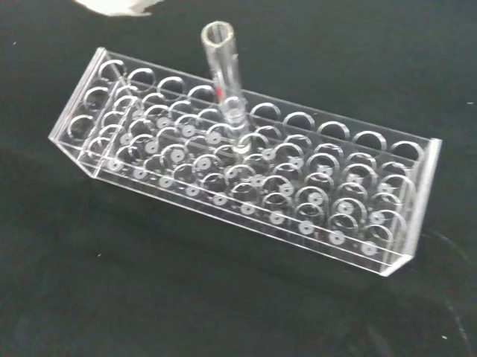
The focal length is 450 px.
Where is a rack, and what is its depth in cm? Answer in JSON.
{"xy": [247, 179], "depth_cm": 36.7}
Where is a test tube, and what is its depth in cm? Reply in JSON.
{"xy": [223, 82], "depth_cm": 27.0}
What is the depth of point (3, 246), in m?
0.364
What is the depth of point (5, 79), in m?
0.425
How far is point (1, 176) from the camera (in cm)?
38.8
